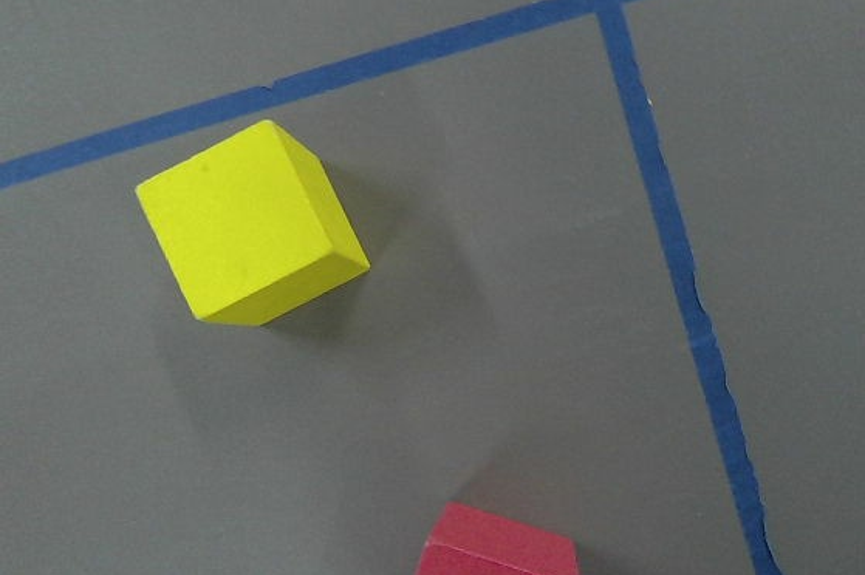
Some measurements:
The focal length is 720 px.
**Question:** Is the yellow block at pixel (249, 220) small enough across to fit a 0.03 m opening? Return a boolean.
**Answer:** false

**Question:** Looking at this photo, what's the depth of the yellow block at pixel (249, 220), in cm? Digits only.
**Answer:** 22.7

